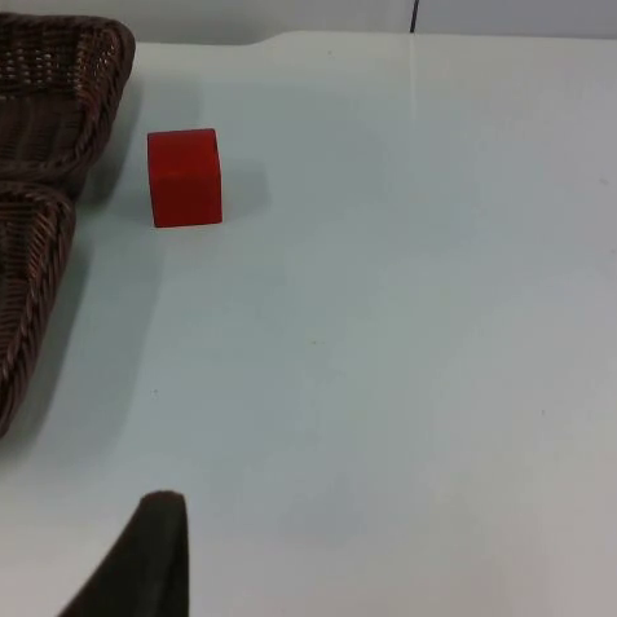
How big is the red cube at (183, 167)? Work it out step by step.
Real size ≈ 6.6 cm
Edges: (181, 131), (187, 225)
Apparent size = sqrt((187 - 181)^2 + (225 - 131)^2) = 94 px
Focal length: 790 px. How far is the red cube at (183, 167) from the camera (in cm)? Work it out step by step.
Depth = focal length * real size / apparent size = 790 * 6.6 / 94 = 55.5 cm
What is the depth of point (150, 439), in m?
0.458
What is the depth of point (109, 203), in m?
0.593
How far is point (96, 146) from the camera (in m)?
0.540
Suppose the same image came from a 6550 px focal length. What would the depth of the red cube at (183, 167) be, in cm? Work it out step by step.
Depth = focal length * real size / apparent size = 6550 * 6.6 / 94 = 459.9 cm
